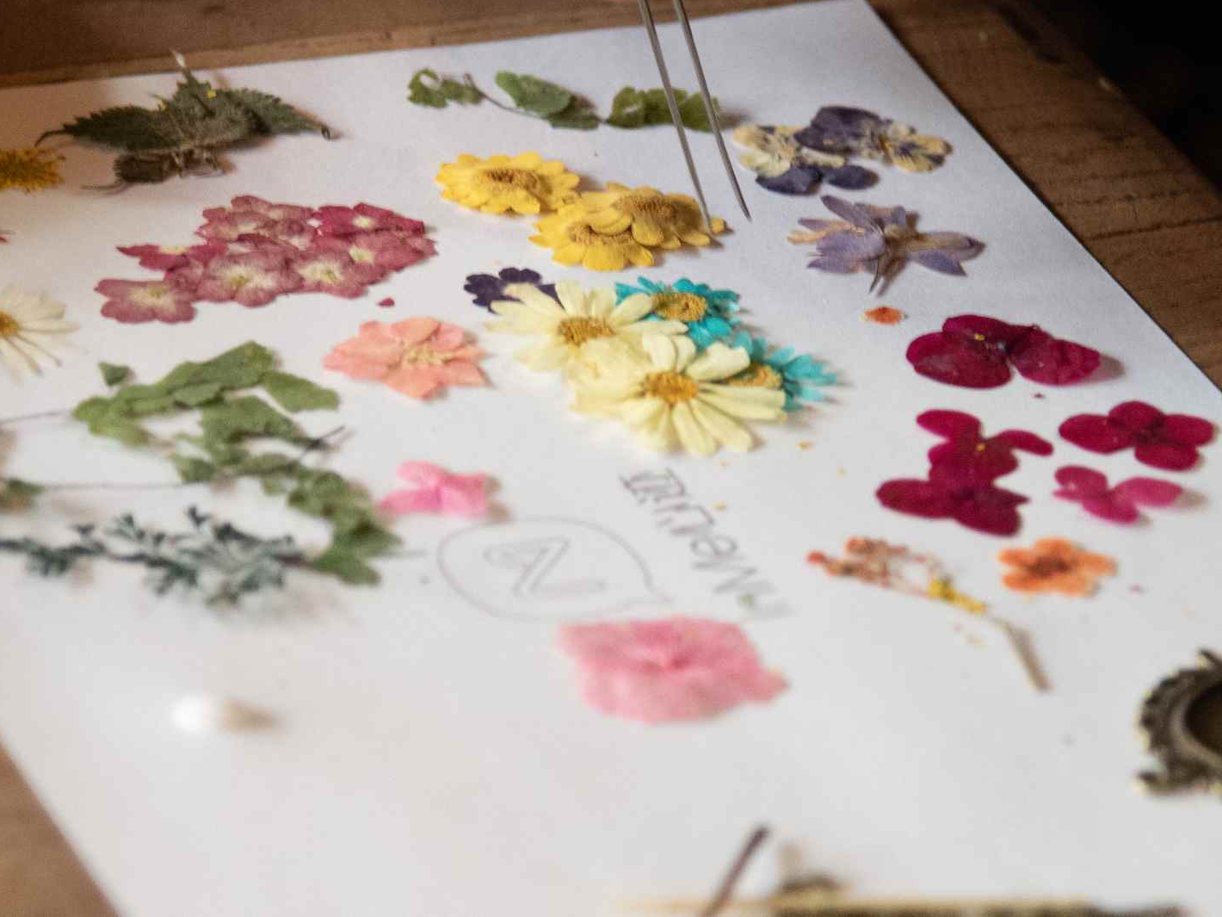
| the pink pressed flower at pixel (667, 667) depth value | 0.443 m. |
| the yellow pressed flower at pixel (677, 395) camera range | 0.502 m. |
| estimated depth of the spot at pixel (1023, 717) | 0.437 m. |
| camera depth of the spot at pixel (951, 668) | 0.446 m. |
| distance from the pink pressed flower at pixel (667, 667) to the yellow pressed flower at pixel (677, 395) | 0.069 m. |
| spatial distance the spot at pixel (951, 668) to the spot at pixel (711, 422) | 0.068 m. |
